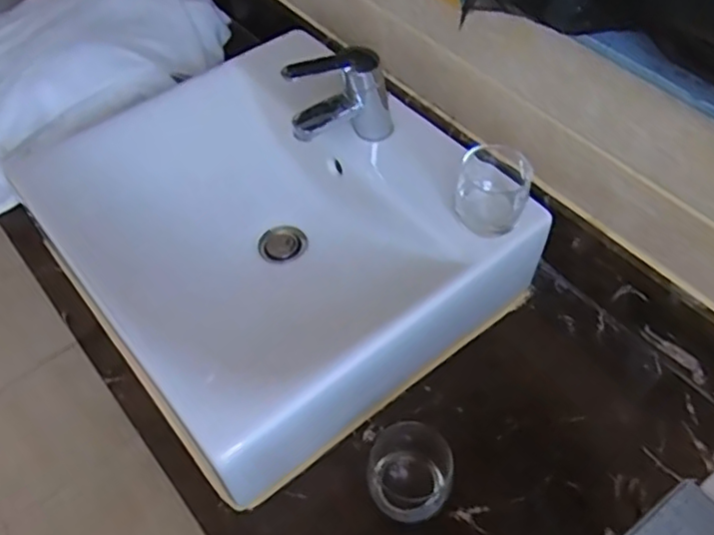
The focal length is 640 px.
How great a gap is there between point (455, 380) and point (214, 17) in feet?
2.535

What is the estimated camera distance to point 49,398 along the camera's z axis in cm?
141.5

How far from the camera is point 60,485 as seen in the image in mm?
1298

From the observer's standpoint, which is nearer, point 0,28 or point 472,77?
point 472,77

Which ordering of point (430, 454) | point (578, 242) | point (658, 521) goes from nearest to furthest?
point (658, 521)
point (430, 454)
point (578, 242)

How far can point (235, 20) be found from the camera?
46.02 inches

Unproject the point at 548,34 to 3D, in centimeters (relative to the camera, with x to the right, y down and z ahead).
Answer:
(18.9, -23.0, 62.5)

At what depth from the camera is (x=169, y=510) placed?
49.03 inches

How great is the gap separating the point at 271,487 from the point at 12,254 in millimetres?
1216

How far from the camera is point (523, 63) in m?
0.686

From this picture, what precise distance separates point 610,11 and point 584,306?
367 mm

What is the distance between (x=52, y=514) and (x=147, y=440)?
76.0cm

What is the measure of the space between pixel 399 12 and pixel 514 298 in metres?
0.386

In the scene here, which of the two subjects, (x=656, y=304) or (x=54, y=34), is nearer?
(x=656, y=304)

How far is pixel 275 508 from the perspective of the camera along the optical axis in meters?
0.636

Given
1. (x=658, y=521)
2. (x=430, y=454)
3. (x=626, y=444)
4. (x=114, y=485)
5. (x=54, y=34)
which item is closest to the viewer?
(x=658, y=521)

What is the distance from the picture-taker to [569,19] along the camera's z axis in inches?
21.70

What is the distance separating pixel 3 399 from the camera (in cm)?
140.1

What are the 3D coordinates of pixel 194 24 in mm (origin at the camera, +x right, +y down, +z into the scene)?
(-255, -381, 999)

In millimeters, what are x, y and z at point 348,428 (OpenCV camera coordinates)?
(-9, 171, 678)

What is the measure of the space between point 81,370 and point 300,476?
37.94 inches

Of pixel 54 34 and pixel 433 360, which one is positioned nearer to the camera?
pixel 433 360

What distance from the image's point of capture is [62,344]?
58.31 inches
